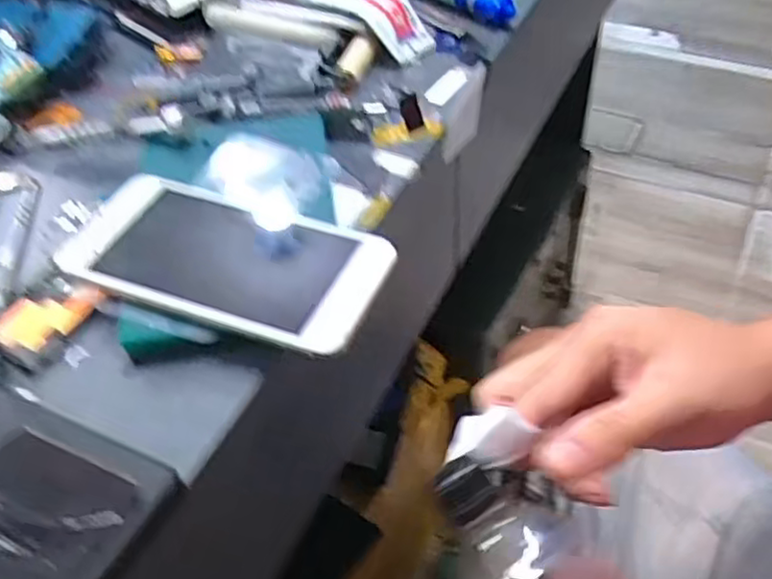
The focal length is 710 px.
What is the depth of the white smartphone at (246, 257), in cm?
35.3
